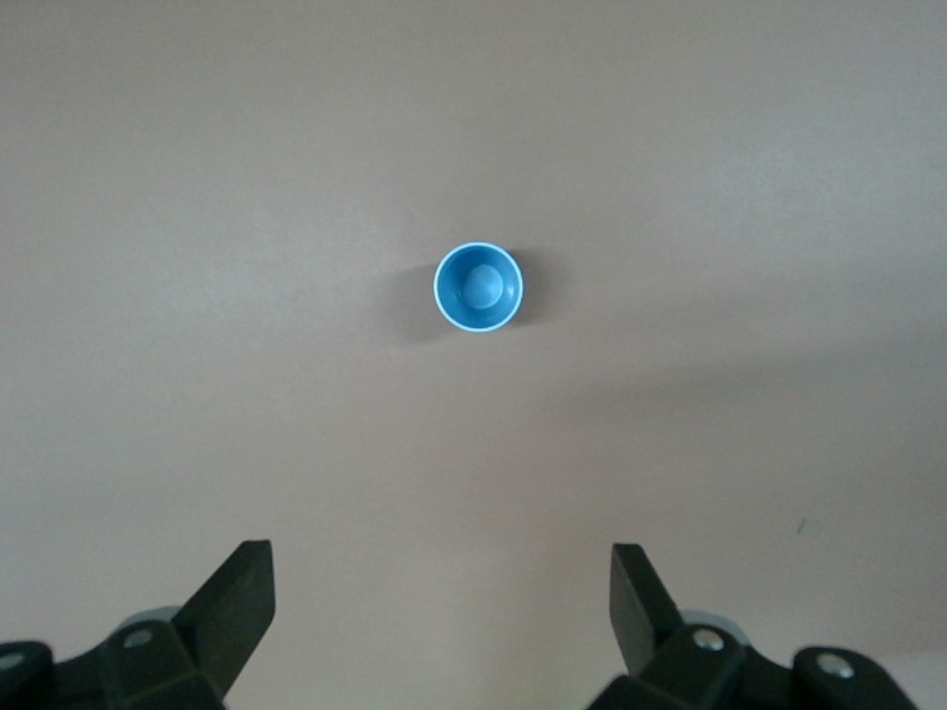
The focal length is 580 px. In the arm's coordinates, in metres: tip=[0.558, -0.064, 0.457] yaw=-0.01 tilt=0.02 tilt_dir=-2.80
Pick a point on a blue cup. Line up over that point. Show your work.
Blue cup: pixel (478, 280)
Spot straight below the gripper: (478, 378)
Gap right in the picture ≈ 0.003 m
Gap up in the picture ≈ 0.104 m
Picture right, in the arm's axes = (cos(yaw), sin(yaw)) = (cos(-0.01), sin(-0.01)) = (1.000, -0.010)
Picture up, in the arm's axes = (-sin(yaw), cos(yaw)) = (0.010, 1.000)
Move = gap right × picture right + gap up × picture up = 0.003 × (1.000, -0.010) + 0.104 × (0.010, 1.000) = (0.004, 0.104) m
New position = tip + move = (0.558, -0.064) + (0.004, 0.104) = (0.562, 0.040) m
Length of the move = √(0.004² + 0.104²) = 0.104 m
Lined up already (within 0.02 m)? 0.104 ≥ 0.02, so no
